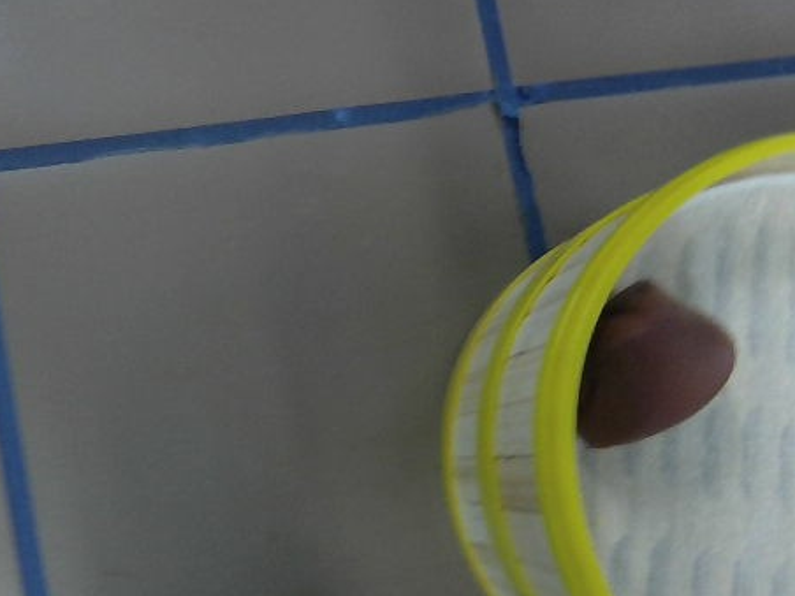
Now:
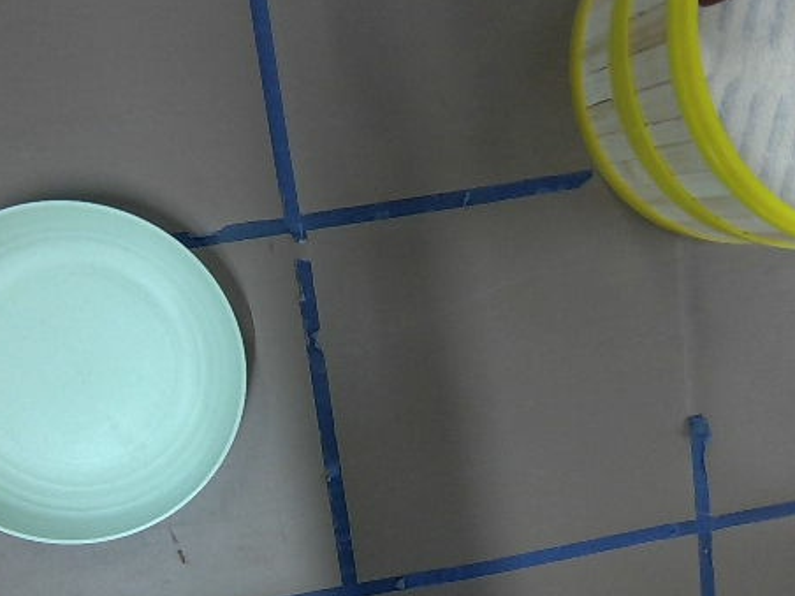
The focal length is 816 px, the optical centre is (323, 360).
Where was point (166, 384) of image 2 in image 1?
out of view
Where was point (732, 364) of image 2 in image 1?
out of view
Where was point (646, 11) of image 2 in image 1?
[513, 458]
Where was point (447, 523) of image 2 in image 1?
out of view
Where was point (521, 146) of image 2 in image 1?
[388, 591]
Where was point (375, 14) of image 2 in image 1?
[175, 428]
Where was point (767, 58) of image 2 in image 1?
[705, 507]
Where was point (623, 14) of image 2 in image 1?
[489, 447]
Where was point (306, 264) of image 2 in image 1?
out of view
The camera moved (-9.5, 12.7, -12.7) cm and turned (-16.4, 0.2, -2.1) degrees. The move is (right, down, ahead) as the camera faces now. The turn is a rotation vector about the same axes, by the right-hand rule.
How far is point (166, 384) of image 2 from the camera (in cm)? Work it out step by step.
In image 1: out of view, so can't triangulate
Estimated depth ≈ 49.3 cm
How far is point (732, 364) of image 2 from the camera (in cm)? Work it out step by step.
In image 1: out of view, so can't triangulate
Estimated depth ≈ 53.2 cm
